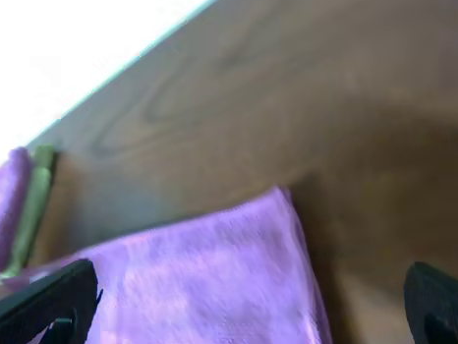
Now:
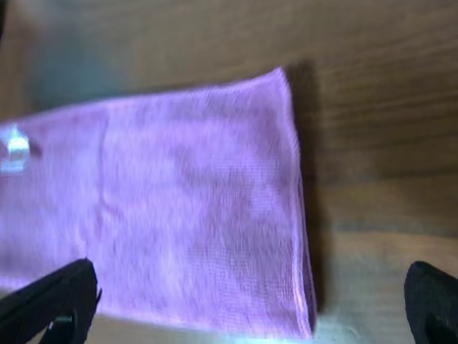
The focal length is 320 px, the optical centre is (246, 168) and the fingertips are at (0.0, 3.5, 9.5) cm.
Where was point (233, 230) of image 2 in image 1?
out of view
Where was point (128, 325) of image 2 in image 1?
out of view
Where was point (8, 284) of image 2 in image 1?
out of view
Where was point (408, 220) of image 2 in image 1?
out of view
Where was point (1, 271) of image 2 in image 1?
out of view
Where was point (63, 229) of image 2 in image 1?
out of view
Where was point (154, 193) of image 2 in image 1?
[171, 336]
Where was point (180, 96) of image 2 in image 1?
[189, 226]
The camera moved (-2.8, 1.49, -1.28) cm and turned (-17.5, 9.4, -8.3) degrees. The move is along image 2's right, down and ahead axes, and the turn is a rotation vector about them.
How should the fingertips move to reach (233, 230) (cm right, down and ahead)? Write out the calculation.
In image 1: out of view, so can't triangulate
Depth by eye ≈ 19.1 cm
Right of the camera = (x - centre x) · depth / focal length = (233 - 246) · 19.1 / 320 = -0.8 cm
Down from the camera = (y - centre y) · depth / focal length = (230 - 168) · 19.1 / 320 = 3.7 cm
From the fingertips = (right, down, depth) - fingertips = (-0.8, 3.7, 19.1) - (0.0, 3.5, 9.5) = (-0.8, 0.2, 9.6) cm
Between the fingers? no
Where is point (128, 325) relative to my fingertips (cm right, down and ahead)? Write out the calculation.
In image 1: out of view, so can't triangulate
Depth by eye ≈ 21.3 cm
Right of the camera ≈ -8.0 cm
Down from the camera ≈ 10.6 cm
From the fingertips = (right, down, depth) - fingertips = (-8.0, 10.6, 21.3) - (0.0, 3.5, 9.5) = (-8.0, 7.1, 11.8) cm
Between the fingers? no
